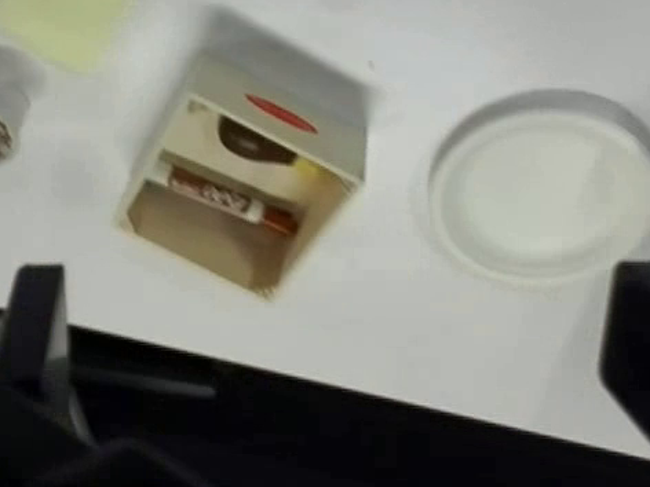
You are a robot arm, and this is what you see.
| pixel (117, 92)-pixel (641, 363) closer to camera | pixel (641, 363) |
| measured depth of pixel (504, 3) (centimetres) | 64.9 |
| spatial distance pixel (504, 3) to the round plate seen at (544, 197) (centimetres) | 14.8 |
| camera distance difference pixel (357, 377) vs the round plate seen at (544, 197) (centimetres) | 13.1 |
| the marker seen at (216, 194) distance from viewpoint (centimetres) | 73.8 |
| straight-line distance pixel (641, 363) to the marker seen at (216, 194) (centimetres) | 59.3 |
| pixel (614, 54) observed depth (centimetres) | 66.8 |
